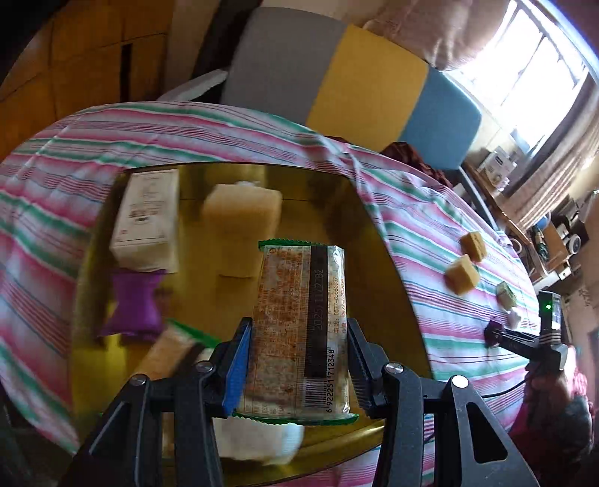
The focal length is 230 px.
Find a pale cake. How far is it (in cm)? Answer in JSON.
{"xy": [243, 214], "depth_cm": 16.2}
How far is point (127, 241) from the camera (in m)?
0.146
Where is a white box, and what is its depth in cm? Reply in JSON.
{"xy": [148, 221], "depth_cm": 16.1}
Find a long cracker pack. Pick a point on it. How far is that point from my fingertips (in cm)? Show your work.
Where the fingertips would meet: pixel (297, 322), depth ≈ 13.1 cm
Long cracker pack: pixel (300, 330), depth ≈ 10.5 cm
Ahead = object depth - fingertip depth = 10.5 - 13.1 = -2.6 cm
Right of the fingertips ≈ 0.1 cm
Down from the fingertips ≈ -0.3 cm
Distance = √(ahead² + right² + down²) = √((-2.6)² + 0.1² + (-0.3)²) = 2.6 cm
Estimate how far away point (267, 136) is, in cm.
37.1
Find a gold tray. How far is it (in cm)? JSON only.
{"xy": [389, 300], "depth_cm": 21.7}
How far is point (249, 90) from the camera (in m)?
0.717
